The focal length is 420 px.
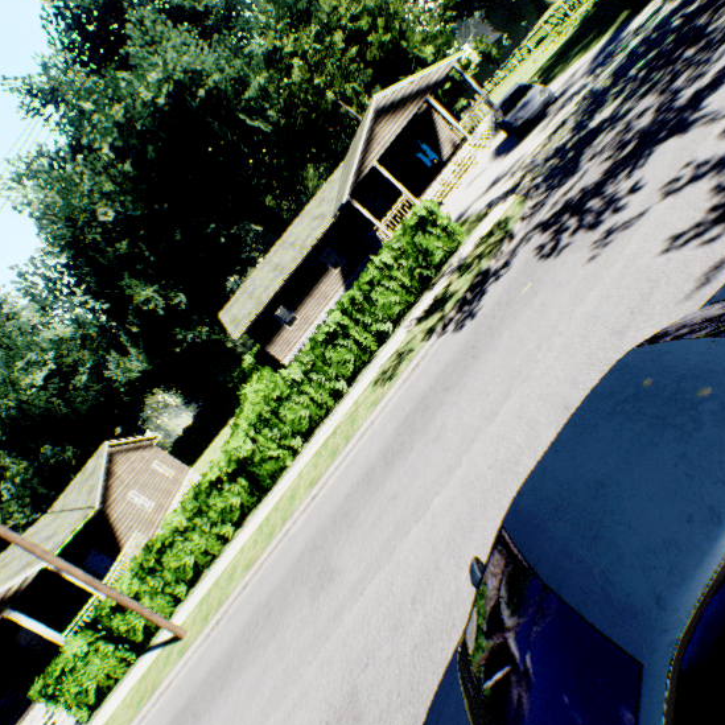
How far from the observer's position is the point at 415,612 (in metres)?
5.46

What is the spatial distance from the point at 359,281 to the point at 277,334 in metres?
15.6

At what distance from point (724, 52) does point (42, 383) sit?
6025cm

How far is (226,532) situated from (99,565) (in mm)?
14084

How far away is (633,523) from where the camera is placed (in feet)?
7.00

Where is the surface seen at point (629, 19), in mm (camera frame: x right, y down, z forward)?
(10609, -13687, 16218)

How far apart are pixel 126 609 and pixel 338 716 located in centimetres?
1273

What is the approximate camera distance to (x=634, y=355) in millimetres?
2947

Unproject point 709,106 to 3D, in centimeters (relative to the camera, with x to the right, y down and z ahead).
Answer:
(610, -452, 726)

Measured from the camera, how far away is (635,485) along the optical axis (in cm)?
224

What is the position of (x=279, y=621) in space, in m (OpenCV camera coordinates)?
(-1.57, 4.84, 8.20)

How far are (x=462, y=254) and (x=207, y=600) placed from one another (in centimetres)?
1277

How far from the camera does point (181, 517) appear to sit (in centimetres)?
1410

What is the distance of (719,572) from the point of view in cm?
179

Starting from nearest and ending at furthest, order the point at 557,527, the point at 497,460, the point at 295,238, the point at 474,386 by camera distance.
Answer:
1. the point at 557,527
2. the point at 497,460
3. the point at 474,386
4. the point at 295,238

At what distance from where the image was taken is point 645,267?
6000 millimetres

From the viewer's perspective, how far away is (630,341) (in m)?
5.34

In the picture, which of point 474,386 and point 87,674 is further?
point 87,674

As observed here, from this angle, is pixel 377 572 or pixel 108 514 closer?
pixel 377 572

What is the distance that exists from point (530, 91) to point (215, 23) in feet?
157

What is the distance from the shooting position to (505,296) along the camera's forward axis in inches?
363

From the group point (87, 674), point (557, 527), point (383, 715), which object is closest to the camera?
point (557, 527)

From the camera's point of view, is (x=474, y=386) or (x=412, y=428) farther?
(x=412, y=428)
